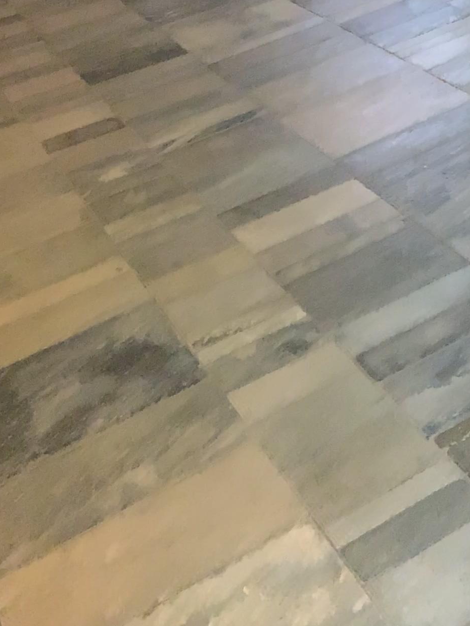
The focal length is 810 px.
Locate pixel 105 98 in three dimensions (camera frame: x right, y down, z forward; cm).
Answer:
(-51, -84, 313)

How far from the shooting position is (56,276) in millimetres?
2334

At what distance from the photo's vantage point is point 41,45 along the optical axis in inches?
142

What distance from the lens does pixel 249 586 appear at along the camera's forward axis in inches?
60.8

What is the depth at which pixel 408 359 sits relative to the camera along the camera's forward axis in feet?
6.26

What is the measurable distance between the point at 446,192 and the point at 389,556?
1.21 m

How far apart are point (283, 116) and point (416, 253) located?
0.91 meters

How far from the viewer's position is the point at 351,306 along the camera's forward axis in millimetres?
2068

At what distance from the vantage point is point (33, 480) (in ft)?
5.89

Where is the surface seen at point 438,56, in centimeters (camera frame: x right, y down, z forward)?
(79, -99, 302)

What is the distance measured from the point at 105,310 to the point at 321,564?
37.3 inches

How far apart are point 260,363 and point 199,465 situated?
0.32 meters

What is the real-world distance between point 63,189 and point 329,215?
0.91 metres

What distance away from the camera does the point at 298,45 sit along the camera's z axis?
10.7 feet

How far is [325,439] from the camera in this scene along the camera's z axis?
1771 mm

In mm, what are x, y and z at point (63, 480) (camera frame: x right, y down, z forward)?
(-368, 359, 1784)

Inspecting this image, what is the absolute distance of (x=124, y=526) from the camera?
1.68 meters

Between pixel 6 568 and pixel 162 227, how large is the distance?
44.1 inches
